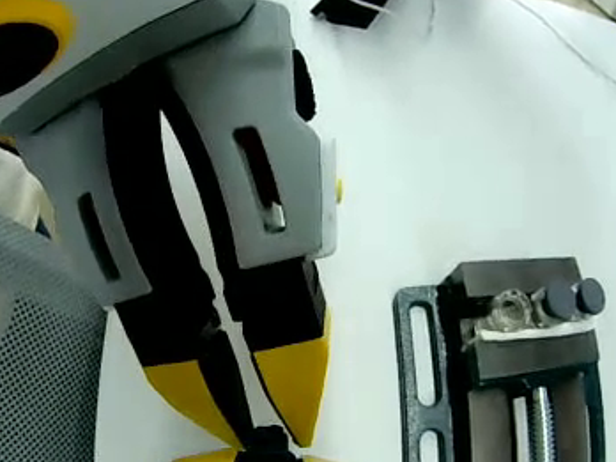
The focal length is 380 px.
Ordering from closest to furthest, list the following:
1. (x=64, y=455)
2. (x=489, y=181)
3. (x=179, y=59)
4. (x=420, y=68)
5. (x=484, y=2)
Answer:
1. (x=179, y=59)
2. (x=64, y=455)
3. (x=489, y=181)
4. (x=420, y=68)
5. (x=484, y=2)

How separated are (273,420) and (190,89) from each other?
171 mm

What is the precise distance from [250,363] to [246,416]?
85mm

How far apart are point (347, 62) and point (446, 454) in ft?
1.101

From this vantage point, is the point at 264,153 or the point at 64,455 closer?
the point at 264,153

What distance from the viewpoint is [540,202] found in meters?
0.250

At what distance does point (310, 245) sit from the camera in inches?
3.48

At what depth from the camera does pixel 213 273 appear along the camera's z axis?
0.234 meters

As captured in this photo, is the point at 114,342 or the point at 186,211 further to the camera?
the point at 186,211

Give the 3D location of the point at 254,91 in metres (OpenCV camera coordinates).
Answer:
(-0.011, -0.032, 0.080)

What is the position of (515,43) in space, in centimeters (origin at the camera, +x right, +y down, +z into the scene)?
(26.2, -23.7, 37.3)

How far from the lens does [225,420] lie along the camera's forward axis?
106 millimetres

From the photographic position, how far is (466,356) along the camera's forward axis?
0.170 meters

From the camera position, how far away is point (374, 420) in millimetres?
182

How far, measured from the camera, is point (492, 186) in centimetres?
25.8

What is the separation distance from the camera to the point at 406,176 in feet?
0.871

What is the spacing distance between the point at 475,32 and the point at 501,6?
0.455ft

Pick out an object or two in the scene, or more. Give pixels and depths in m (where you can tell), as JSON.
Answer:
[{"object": "vise", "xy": [508, 416], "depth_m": 0.156}, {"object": "clear vial", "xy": [505, 305]}]
